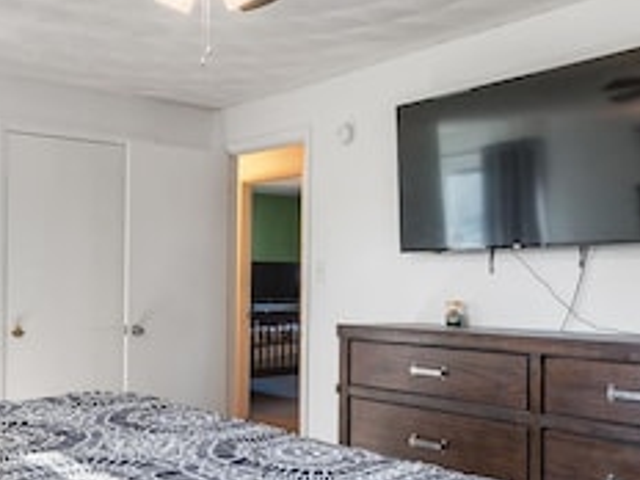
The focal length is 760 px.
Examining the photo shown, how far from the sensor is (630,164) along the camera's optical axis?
9.90 ft

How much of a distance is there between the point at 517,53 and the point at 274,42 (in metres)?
1.07

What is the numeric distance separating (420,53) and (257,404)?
385 centimetres

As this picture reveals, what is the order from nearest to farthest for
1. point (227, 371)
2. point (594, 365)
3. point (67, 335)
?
point (594, 365) → point (67, 335) → point (227, 371)

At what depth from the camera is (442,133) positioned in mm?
3577

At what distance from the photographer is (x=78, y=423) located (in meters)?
2.18

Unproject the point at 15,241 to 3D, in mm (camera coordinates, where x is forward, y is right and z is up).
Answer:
(3956, -1674, -9)

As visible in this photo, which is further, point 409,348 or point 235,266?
point 235,266

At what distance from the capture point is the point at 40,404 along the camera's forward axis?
2479mm

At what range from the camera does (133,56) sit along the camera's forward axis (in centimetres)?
374

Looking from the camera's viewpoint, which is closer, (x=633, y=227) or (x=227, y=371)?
(x=633, y=227)

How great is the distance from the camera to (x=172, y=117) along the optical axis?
4.75 m

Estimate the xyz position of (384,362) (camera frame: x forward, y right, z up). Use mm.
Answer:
(3269, 248, -523)

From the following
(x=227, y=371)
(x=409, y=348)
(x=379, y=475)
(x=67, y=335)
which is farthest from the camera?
(x=227, y=371)

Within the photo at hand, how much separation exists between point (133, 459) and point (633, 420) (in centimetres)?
163

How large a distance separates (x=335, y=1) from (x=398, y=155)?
2.94 feet

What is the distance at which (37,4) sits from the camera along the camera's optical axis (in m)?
2.99

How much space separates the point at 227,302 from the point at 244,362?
0.44m

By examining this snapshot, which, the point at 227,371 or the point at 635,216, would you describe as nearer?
the point at 635,216

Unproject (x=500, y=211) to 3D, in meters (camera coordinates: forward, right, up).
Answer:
(3.38, 0.72, 0.11)

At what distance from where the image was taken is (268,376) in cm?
794

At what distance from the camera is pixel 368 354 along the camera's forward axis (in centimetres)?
334

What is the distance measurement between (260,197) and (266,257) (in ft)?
2.31
